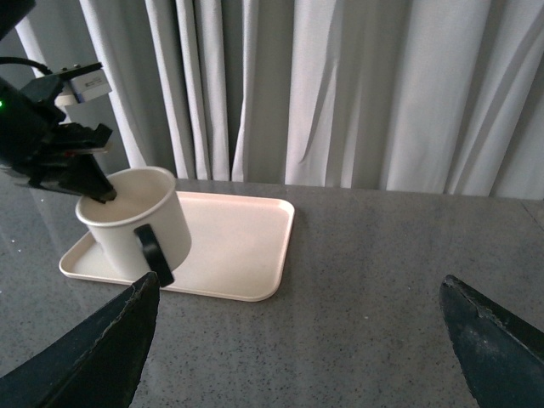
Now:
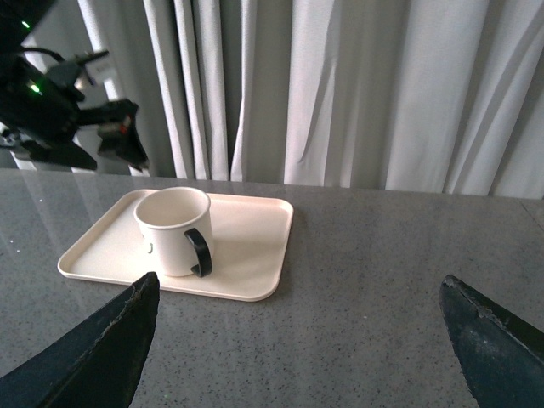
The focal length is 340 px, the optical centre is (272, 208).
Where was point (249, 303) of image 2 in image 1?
[250, 303]
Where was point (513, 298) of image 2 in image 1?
[514, 299]
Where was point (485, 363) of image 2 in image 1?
on the gripper
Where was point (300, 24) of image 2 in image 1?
[302, 24]
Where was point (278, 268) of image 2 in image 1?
[279, 268]
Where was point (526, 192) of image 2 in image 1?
[527, 193]
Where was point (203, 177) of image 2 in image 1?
[204, 177]
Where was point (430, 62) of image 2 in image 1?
[432, 63]
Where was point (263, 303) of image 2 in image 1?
[265, 303]
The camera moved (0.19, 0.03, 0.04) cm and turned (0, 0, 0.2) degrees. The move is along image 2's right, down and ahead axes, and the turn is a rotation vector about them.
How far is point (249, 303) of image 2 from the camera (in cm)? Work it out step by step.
Match in image 1: (250, 303)
Lens distortion: small
Corrected for the turn = (250, 303) rotated by (0, 0, -0.2) degrees = (250, 303)
Parallax in x = 250 - 249 = 1 px, too small to triangulate
Estimated depth ≈ 40.7 cm
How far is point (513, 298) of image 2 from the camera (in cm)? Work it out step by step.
Match in image 1: (514, 299)
Lens distortion: small
Corrected for the turn = (514, 299) rotated by (0, 0, -0.2) degrees = (514, 298)
Parallax in x = 514 - 513 = 1 px, too small to triangulate
Estimated depth ≈ 40.3 cm
